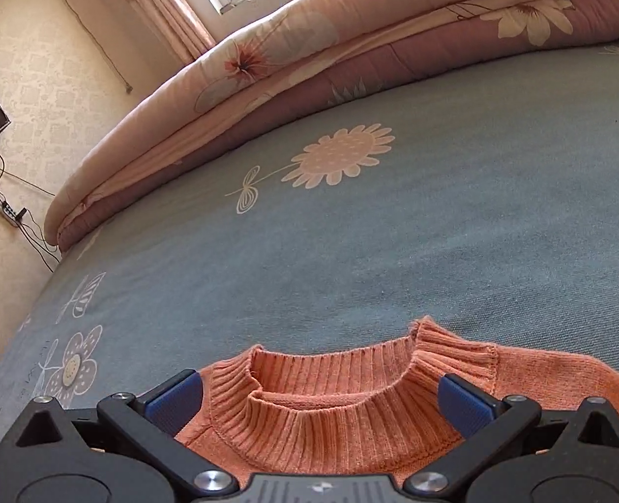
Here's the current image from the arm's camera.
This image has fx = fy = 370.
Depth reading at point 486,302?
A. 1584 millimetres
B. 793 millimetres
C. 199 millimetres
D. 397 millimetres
C.

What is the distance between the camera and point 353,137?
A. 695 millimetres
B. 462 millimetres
B.

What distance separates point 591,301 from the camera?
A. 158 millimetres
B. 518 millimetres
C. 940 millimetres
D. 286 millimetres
A.

